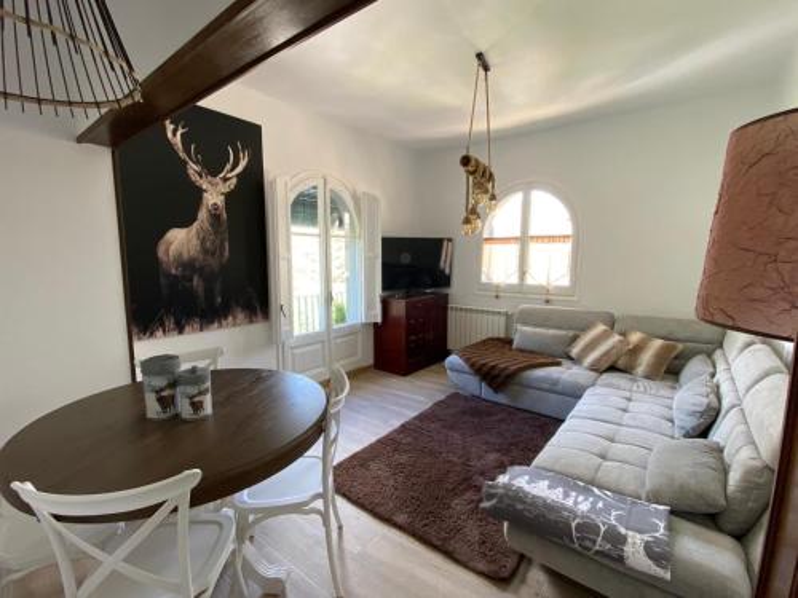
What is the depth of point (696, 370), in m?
2.664
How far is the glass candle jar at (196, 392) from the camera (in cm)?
137.2
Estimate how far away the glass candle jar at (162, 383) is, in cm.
136.4
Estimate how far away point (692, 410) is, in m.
1.955
